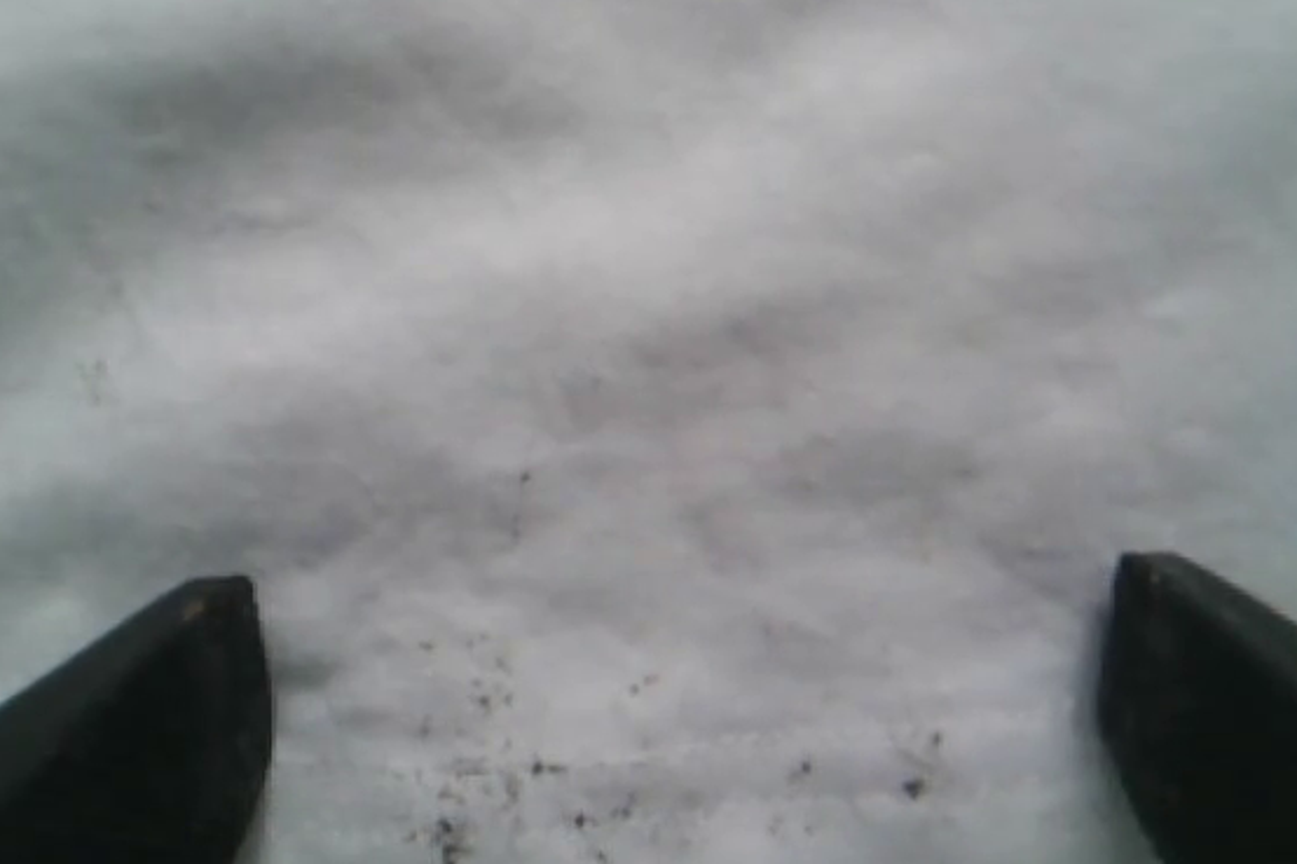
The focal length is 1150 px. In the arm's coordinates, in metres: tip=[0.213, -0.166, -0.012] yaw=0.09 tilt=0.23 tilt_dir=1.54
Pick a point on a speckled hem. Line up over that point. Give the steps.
Speckled hem: at (626, 797)
Spot straight below the gripper: (682, 635)
Error right in the picture: about -0.006 m
Error up in the picture: about -0.018 m
Picture right, in the arm's axes = (cos(yaw), sin(yaw)) = (cos(0.09), sin(0.09)) = (0.996, 0.090)
Picture up, in the arm's axes = (-sin(yaw), cos(yaw)) = (-0.090, 0.996)
Move = error right * picture right + error up * picture up = -0.006 * (0.996, 0.090) + (-0.018) * (-0.090, 0.996) = (-0.004, -0.018) m
New position = tip + move = (0.213, -0.166) + (-0.004, -0.018) = (0.209, -0.184) m
Distance to move = sqrt((-0.004)^2 + (-0.018)^2) = 0.018 m
Lined up before moving (within 0.02 m)? 0.018 < 0.02, so yes
